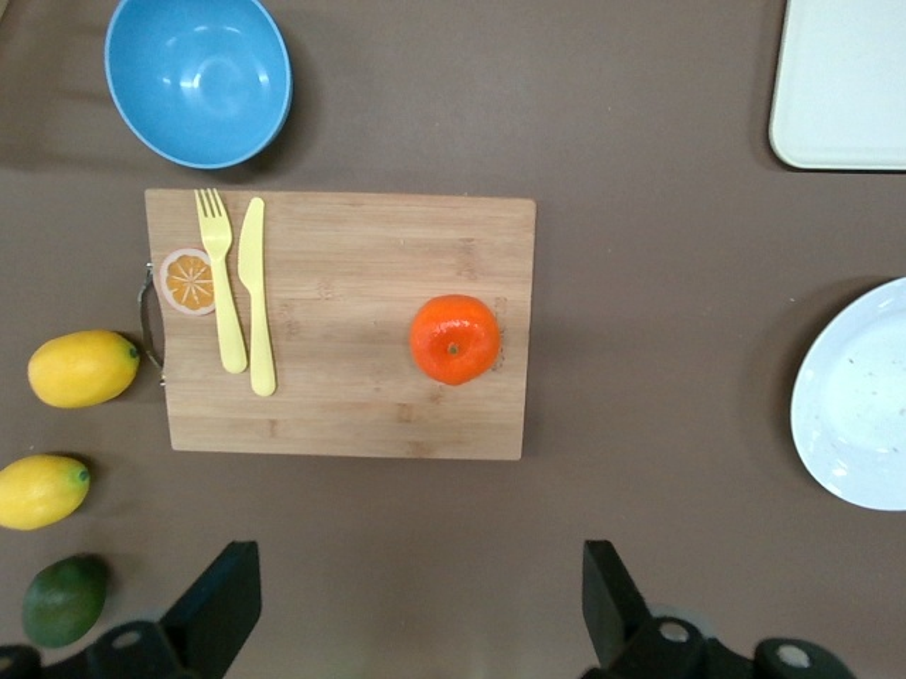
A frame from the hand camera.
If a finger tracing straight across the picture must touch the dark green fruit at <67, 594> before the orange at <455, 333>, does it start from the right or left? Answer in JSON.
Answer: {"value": "left"}
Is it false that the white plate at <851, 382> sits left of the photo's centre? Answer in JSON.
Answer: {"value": "yes"}
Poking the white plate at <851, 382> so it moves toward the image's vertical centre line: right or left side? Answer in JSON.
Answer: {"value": "right"}
